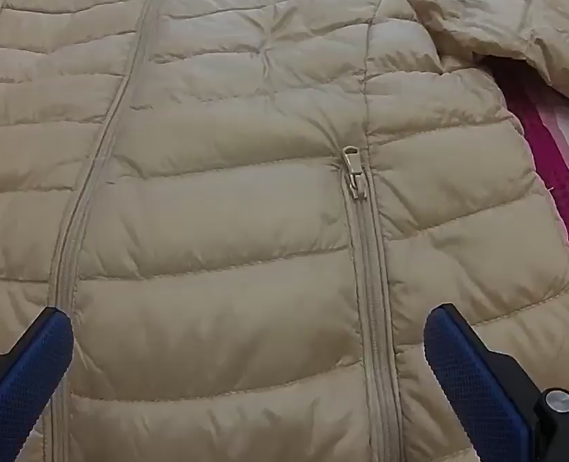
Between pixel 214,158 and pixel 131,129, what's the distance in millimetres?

51 millimetres

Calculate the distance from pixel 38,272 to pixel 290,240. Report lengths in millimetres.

109 millimetres

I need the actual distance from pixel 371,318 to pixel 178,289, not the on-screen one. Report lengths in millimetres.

74 millimetres

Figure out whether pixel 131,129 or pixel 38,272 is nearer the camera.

pixel 38,272

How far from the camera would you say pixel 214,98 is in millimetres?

209 millimetres

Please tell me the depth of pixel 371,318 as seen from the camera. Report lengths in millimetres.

161 millimetres

